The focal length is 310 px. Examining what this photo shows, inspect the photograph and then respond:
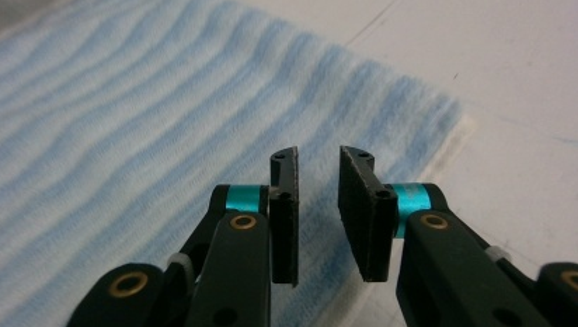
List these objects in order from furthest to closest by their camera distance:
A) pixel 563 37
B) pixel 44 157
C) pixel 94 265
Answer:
pixel 563 37 → pixel 44 157 → pixel 94 265

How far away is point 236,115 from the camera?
15.3 cm

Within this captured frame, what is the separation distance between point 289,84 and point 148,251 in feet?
0.34

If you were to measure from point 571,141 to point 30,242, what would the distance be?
0.780ft

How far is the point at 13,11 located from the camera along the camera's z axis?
8.46 inches

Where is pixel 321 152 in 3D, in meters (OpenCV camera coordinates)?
(0.015, -0.005, 0.140)

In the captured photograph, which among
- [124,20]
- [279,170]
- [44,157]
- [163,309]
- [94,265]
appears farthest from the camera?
[124,20]

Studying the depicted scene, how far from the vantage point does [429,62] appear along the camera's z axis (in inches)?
6.48

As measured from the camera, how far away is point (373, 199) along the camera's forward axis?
0.07m

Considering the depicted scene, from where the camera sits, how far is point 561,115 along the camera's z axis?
143mm

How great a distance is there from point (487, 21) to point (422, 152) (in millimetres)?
104

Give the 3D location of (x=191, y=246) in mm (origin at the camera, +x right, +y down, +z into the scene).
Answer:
(-22, 19, 69)

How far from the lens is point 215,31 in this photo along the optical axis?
0.19m

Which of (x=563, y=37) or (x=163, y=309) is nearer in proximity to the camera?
(x=163, y=309)

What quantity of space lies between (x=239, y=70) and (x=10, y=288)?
13.8 centimetres

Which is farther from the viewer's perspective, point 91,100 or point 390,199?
point 91,100

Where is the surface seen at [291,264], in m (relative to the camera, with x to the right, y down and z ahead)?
(0.001, 0.026, 0.079)

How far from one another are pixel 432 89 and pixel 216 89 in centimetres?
11.2

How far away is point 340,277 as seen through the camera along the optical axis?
0.369ft

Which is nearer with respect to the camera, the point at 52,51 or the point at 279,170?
the point at 279,170

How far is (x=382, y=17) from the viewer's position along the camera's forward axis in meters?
0.18

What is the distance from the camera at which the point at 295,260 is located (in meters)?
0.08

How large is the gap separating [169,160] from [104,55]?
9.5cm
